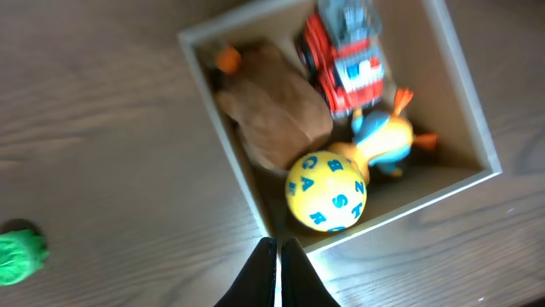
The yellow toy at (326, 192) has a width of 6.1 cm.
The brown plush toy at (267, 98) has a width of 6.9 cm.
The distance from the camera to the yellow toy at (326, 192) is 20.1 cm.
